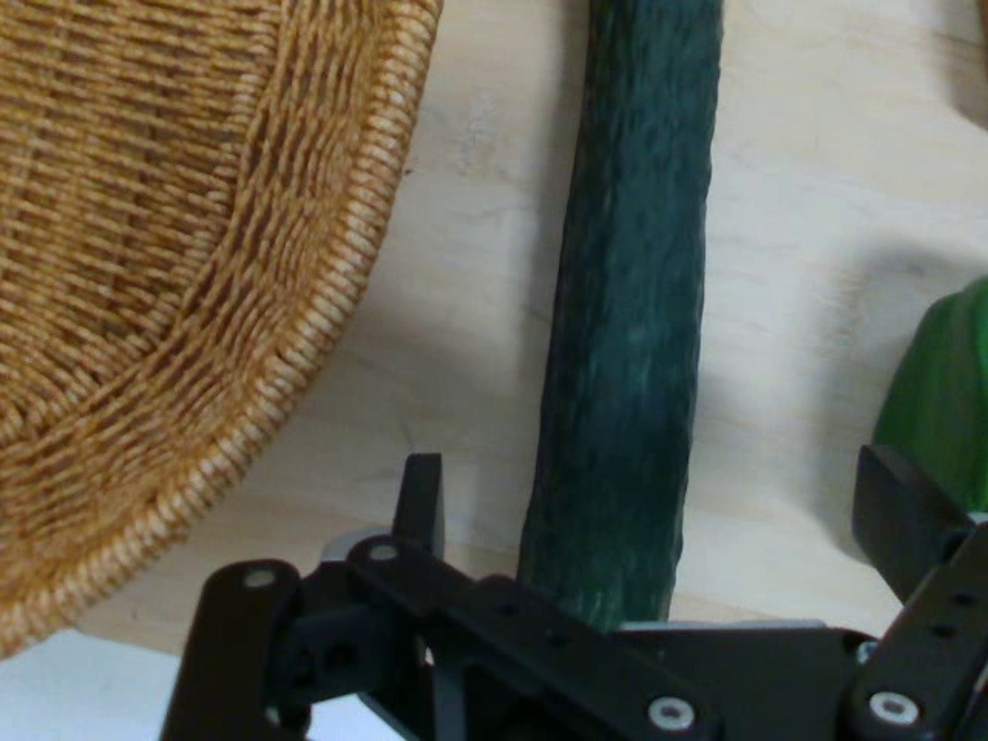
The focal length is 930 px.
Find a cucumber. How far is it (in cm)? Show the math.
Position in the image: (624, 355)
Edges: (555, 303), (702, 319)
Size in pixels = √((702 - 555)² + (319 - 303)²) = 148 px
Actual size ≈ 3.6 cm
Depth = focal length × actual size / size in pixels = 930 × 3.6 / 148 = 22.6 cm
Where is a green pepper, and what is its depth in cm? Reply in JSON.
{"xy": [942, 403], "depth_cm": 22.2}
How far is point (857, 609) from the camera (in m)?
0.256
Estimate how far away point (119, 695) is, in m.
0.249
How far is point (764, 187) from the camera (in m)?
0.259
